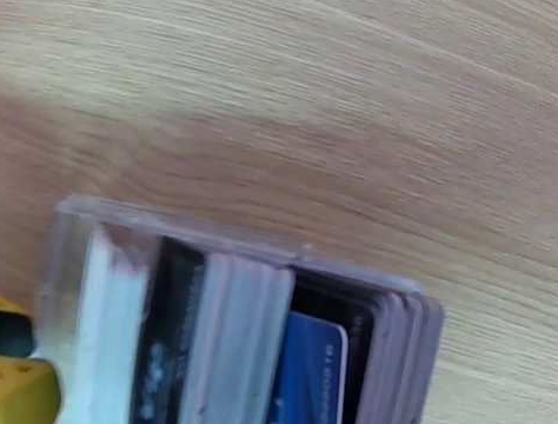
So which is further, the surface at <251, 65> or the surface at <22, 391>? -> the surface at <251, 65>
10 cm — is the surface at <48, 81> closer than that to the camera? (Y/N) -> N
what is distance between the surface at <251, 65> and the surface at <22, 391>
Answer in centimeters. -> 13.2 cm
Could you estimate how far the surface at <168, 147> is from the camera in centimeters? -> 17.5 cm
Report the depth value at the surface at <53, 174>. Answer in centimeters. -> 17.4 cm
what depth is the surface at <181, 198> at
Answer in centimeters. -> 17.5 cm
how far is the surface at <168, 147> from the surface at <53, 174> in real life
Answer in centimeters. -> 4.7 cm
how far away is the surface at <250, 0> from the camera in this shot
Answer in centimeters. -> 17.8 cm
